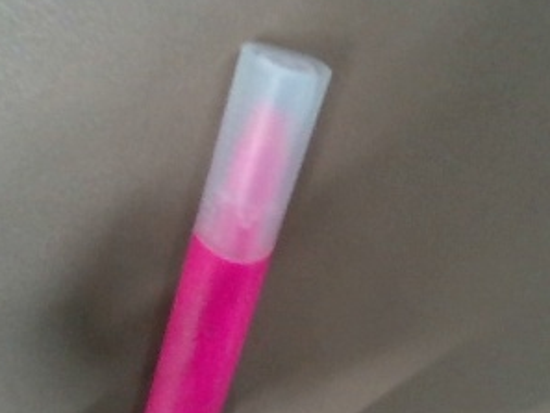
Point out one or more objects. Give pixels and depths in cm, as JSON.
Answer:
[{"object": "magenta pen", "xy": [199, 397], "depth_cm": 14.6}]

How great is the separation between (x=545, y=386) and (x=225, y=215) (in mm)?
84

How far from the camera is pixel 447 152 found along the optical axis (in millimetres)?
138

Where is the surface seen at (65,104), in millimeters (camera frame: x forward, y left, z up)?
(130, 38, 18)

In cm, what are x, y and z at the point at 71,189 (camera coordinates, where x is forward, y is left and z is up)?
(13.6, 3.9, 0.3)

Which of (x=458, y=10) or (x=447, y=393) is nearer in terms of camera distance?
(x=458, y=10)

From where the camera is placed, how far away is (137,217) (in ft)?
0.458

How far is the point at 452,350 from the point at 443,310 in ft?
0.036

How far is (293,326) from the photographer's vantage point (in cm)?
15.1

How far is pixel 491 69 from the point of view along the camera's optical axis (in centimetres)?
13.2

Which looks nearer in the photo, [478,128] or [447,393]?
[478,128]

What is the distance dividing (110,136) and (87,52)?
16mm

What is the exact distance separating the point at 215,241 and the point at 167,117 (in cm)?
2.5

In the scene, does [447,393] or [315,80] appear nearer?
[315,80]

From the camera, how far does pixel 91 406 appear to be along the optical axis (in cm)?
15.7

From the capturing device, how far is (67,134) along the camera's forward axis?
13.2cm

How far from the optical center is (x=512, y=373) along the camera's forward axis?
6.26 inches

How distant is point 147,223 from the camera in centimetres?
14.0
